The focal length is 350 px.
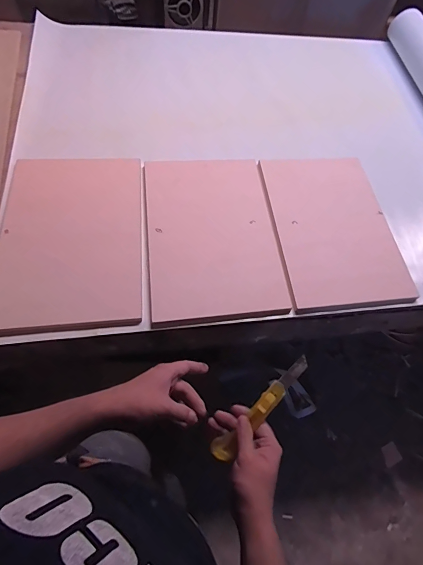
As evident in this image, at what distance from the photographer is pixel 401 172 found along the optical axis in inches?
50.44

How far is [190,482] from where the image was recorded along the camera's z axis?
1.128 meters

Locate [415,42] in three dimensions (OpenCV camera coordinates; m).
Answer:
(0.795, -0.937, 1.256)

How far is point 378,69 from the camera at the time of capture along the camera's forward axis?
4.350 ft

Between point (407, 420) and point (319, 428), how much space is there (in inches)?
15.54

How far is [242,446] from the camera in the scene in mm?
503

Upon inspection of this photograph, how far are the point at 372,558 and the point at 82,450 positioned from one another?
4.205ft

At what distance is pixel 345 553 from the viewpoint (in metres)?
1.312

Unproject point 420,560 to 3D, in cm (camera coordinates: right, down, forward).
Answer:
(75.7, 99.3, 129.0)

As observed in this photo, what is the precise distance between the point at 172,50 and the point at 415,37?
0.942m

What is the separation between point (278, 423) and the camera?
1588mm

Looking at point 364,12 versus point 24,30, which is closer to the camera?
point 24,30

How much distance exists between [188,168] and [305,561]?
1.413 meters

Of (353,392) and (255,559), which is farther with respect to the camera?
(353,392)

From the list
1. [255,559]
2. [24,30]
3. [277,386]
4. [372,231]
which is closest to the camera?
[255,559]

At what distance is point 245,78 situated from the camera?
137.2 cm

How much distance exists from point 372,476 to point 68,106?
5.803 feet

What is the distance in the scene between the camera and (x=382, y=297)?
2.849ft

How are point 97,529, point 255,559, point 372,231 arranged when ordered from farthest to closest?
point 372,231 > point 255,559 > point 97,529

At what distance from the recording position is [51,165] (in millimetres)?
914

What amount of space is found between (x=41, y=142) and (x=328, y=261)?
0.910 meters

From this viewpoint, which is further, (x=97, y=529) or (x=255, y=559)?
(x=255, y=559)

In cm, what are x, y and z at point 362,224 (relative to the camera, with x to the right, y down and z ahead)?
(43.9, -17.2, 97.9)
